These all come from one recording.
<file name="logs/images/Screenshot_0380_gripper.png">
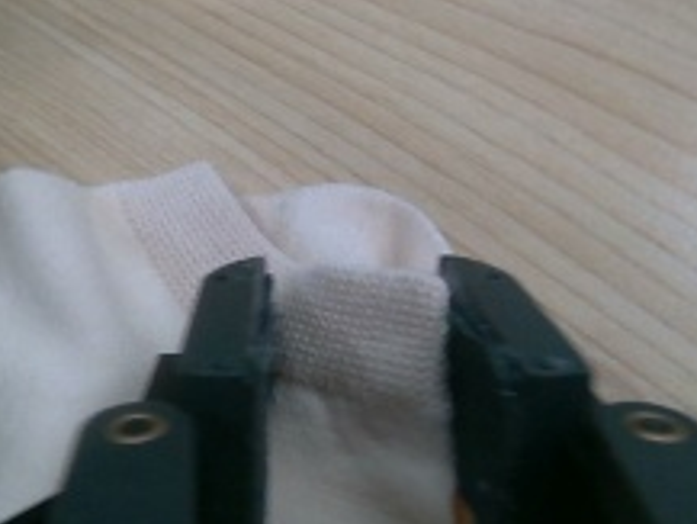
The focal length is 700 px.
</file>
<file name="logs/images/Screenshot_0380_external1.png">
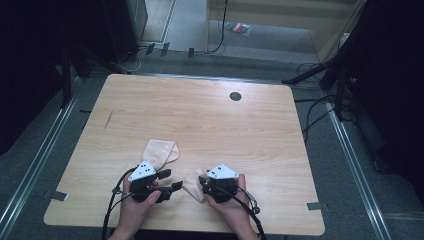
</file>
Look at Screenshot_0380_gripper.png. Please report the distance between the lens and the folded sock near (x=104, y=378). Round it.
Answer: 0.09 m
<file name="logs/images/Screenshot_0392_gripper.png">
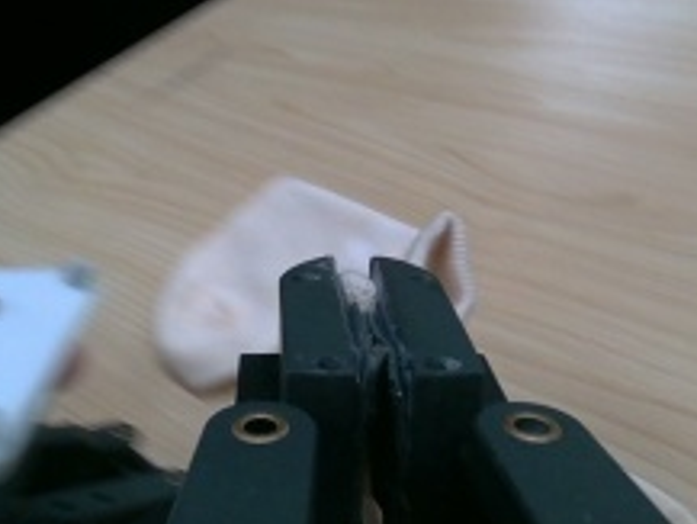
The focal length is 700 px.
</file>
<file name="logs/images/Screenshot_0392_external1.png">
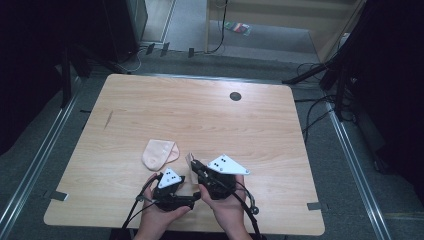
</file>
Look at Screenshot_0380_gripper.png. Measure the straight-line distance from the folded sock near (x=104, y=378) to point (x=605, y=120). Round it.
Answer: 0.12 m
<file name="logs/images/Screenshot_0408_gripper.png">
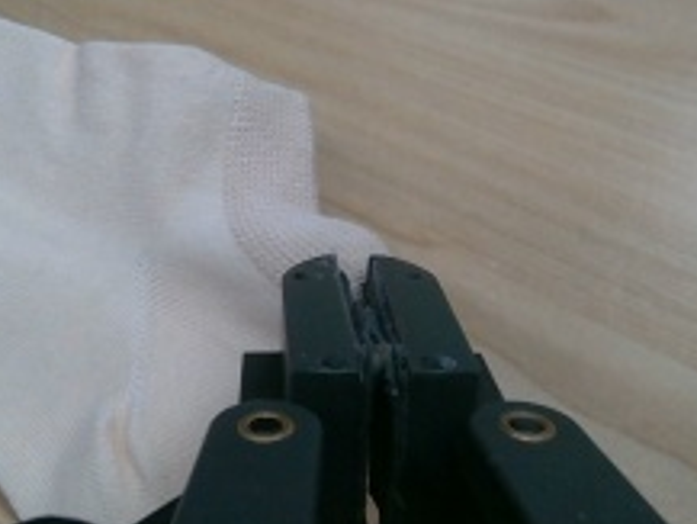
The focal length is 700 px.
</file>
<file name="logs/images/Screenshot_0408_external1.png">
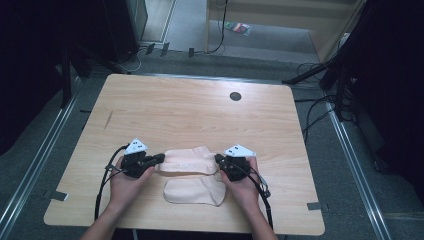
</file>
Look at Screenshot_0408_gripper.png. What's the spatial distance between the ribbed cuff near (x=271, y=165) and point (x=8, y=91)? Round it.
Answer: 0.07 m
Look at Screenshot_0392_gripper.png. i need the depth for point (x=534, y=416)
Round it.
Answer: 0.07 m
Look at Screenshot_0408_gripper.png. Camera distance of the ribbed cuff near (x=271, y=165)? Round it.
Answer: 0.12 m
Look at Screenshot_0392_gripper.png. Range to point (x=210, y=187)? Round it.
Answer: 0.37 m
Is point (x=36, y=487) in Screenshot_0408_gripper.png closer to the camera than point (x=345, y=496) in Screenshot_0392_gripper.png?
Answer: Nope
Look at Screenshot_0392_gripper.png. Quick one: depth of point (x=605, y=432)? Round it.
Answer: 0.23 m
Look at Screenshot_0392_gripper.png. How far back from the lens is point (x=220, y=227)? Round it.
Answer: 0.35 m
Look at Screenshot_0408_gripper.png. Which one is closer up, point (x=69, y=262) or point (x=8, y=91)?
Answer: Point (x=69, y=262)
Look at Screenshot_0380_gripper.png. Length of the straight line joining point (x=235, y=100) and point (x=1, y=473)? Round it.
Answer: 0.09 m
